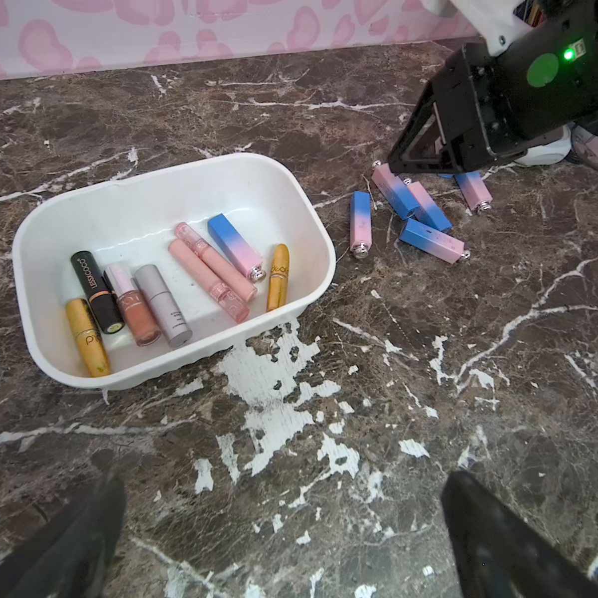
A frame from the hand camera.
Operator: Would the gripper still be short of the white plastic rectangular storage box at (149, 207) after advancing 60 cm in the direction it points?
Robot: No
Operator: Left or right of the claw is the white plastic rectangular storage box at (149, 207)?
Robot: My answer: left.
